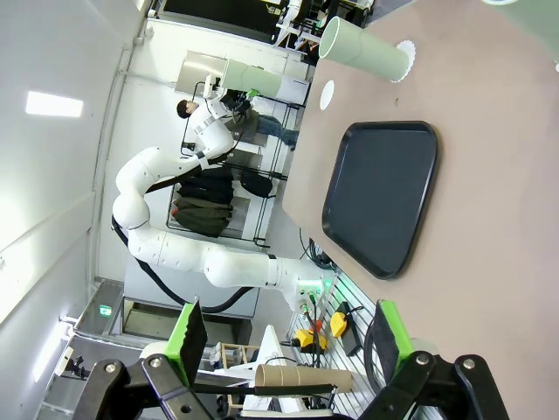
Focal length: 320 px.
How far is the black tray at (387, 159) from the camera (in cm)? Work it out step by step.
Actual span: about 26.5 cm
Edges: (359, 262), (397, 121)
Span in the image = sqrt((397 - 359)^2 + (262 - 121)^2) = 146 px
Depth = focal length * actual span / span in the image = 320 * 26.5 / 146 = 58.1 cm
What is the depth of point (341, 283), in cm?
92.8
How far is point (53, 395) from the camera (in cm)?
252.1
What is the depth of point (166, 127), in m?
4.034
